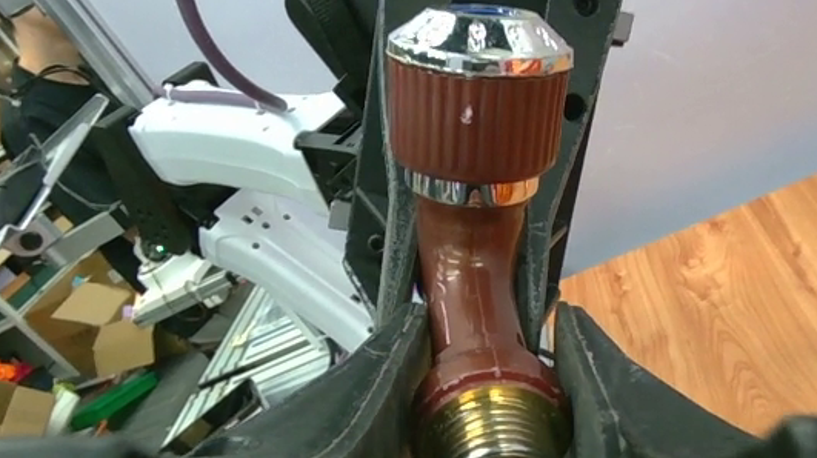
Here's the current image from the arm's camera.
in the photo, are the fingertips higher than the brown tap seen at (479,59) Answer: No.
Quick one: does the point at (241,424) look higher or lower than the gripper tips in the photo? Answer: Lower.
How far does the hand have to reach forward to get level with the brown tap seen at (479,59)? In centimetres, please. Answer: 2.2 centimetres.
